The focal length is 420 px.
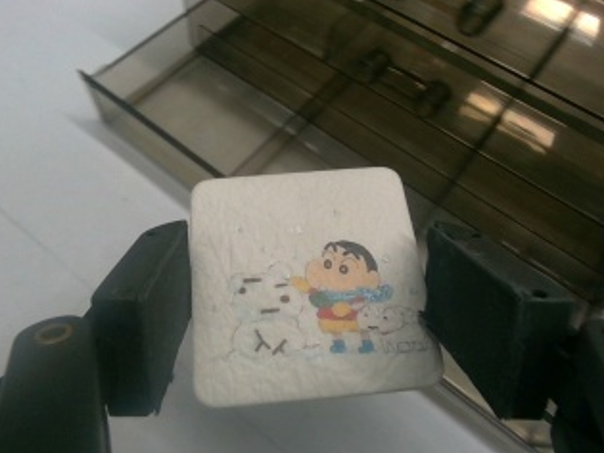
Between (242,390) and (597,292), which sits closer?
(242,390)

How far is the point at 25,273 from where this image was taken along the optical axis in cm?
15.5

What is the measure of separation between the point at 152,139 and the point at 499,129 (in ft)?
0.430

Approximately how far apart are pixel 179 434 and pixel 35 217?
4.18 inches

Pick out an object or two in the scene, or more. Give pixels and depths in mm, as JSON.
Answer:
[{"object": "box", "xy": [463, 104], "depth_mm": 151}, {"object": "card", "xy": [307, 286], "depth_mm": 86}]

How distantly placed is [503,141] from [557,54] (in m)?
0.034

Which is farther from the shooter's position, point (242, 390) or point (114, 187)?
point (114, 187)

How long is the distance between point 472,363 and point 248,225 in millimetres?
51

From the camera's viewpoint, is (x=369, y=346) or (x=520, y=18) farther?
(x=520, y=18)

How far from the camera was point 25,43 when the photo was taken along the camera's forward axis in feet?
0.696

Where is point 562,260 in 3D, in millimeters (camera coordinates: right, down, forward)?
(112, 14, 187)

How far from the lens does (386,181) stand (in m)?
0.098

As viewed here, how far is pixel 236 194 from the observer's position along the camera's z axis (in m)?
0.094

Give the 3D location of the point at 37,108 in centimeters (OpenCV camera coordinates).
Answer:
(-12.9, -5.8, 19.3)

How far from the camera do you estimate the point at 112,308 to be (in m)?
0.063

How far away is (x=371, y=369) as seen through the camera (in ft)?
0.266

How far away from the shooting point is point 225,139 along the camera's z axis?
0.645 feet

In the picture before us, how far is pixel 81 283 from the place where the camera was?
6.17 inches
